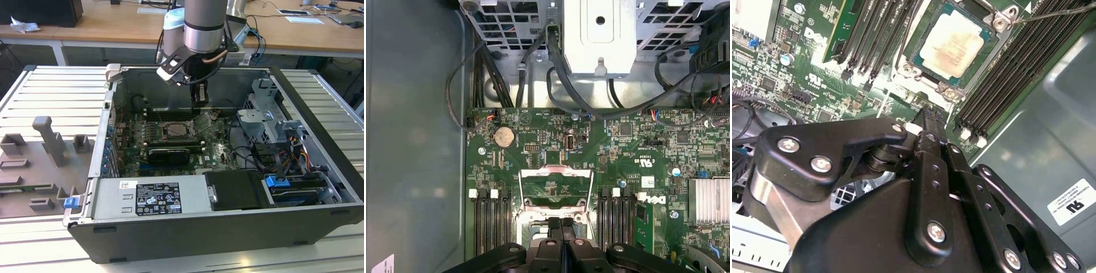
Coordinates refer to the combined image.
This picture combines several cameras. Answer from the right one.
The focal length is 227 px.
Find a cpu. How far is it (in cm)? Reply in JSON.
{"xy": [951, 48], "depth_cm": 18.7}
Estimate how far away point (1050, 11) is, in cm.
17.7
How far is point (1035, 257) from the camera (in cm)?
8.4
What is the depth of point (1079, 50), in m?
0.190
